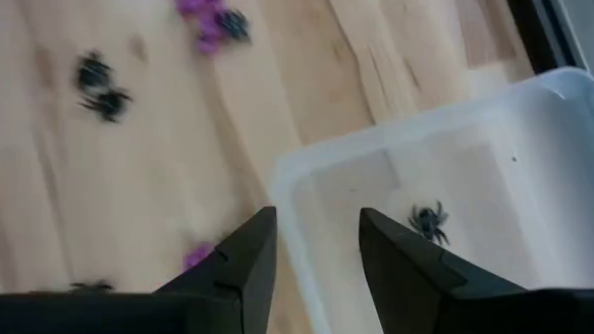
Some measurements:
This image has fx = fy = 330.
> How much is the distance from the point at (x=115, y=172) to the black spider @ (x=430, y=222)?
219 mm
> How far do you reckon the point at (x=101, y=56) is from the point at (x=38, y=6)?
60 mm
> From where this photo was taken, how far away is the black spider @ (x=430, y=222)?
228 mm
> The point at (x=163, y=221) to the point at (x=489, y=51), how far?
266 mm
